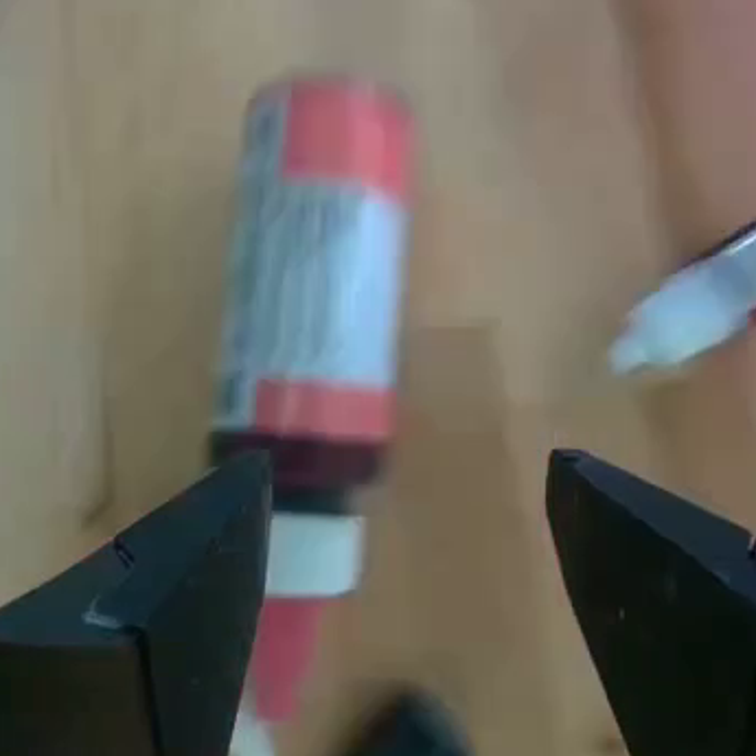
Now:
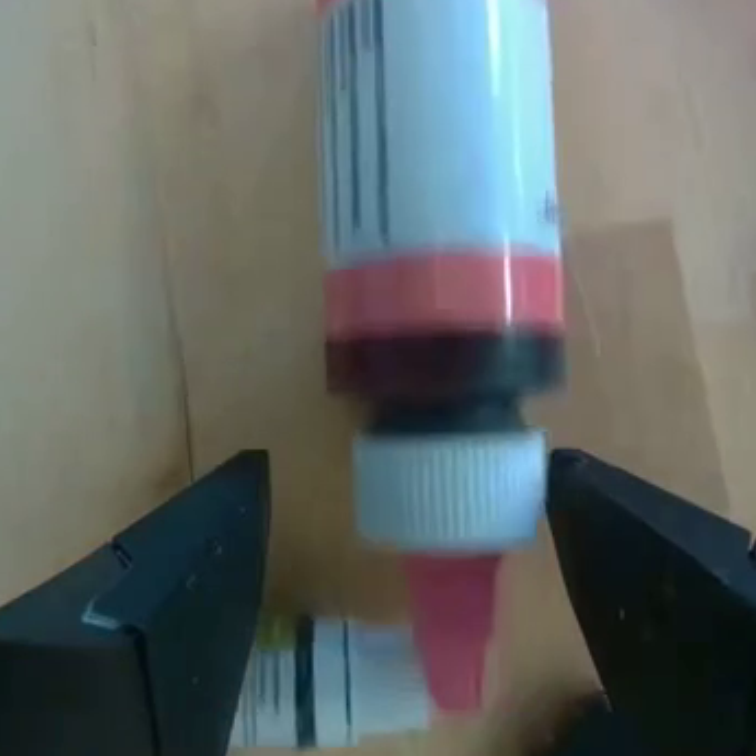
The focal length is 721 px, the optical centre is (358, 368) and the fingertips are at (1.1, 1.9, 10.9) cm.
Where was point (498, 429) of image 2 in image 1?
[333, 512]
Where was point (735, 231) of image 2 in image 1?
[542, 331]
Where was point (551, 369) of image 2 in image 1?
[374, 469]
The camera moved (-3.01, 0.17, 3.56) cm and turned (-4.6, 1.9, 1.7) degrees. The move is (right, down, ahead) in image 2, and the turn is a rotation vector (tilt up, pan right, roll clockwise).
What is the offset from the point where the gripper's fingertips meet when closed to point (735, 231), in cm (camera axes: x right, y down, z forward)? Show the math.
Same point in image 1: (542, 331)
Lens distortion: small
Without the rotation = (542, 331) rotated by (4.6, -1.9, -1.7) degrees = (516, 268)
Parallax in x = 516 − 735 = -219 px
Pixels from centre = 516 − 358 = 158 px
Depth = (focal length × move right − pixels from centre × move ahead) ÷ parallax = (721 × (-3.01) − 158 × 3.56) ÷ (-219) = (-2170.21 − 562.48) ÷ (-219) = -2732.69 ÷ (-219) = 12.5 cm
Right of the camera = (x − centre x) × depth ÷ focal length = (735 − 358) × 12.5 ÷ 721 = 6.5 cm
Down from the camera = (y − centre y) × depth ÷ focal length = (231 − 368) × 12.5 ÷ 721 = -2.4 cm
Offset = (right, down, depth) − fingertips = (6.5, -2.4, 12.5) − (1.1, 1.9, 10.9) = (5.4, -4.3, 1.6) cm
Would closing now pinch that exact spot? no
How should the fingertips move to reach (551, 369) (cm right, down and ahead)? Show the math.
Same point in image 1: (374, 469)
Lens distortion: small
Without the rotation = (374, 469) rotated by (4.6, -1.9, -1.7) degrees = (352, 410)
Parallax in x = 352 − 551 = -199 px
Pixels from centre = 352 − 358 = -6 px
Depth = (focal length × move right − pixels from centre × move ahead) ÷ parallax = (721 × (-3.01) − (-6) × 3.56) ÷ (-199) = (-2170.21 − (-21.36)) ÷ (-199) = -2148.85 ÷ (-199) = 10.8 cm
Right of the camera = (x − centre x) × depth ÷ focal length = (551 − 358) × 10.8 ÷ 721 = 2.9 cm
Down from the camera = (y − centre y) × depth ÷ focal length = (369 − 368) × 10.8 ÷ 721 = 0.0 cm
Offset = (right, down, depth) − fingertips = (2.9, 0.0, 10.8) − (1.1, 1.9, 10.9) = (1.8, -1.9, -0.1) cm
Would closing now pinch that exact spot? maybe
